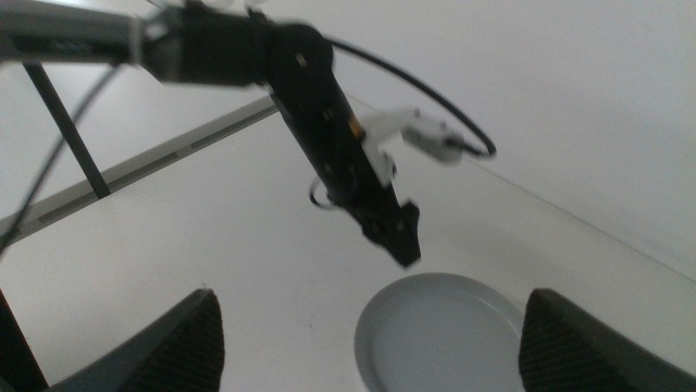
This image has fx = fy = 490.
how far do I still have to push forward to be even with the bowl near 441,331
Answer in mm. 347
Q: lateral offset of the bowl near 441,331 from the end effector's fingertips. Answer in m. 0.092 to the right
